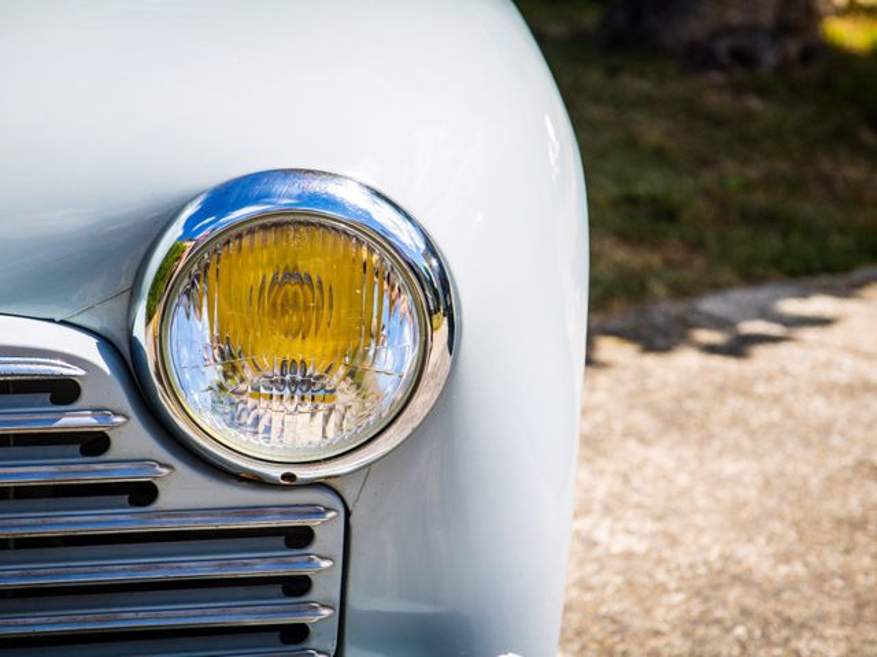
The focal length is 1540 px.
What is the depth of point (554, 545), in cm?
103.5
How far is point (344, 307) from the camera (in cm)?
96.2
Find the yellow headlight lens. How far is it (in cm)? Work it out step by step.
Pixel: (293, 337)
Edges: (162, 340), (422, 334)
Apparent size = sqrt((422 - 162)^2 + (340 - 334)^2) = 260 px
Actual size: about 16.3 cm
Depth = focal length * actual size / apparent size = 1540 * 16.3 / 260 = 96.5 cm
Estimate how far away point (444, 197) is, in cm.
99.1
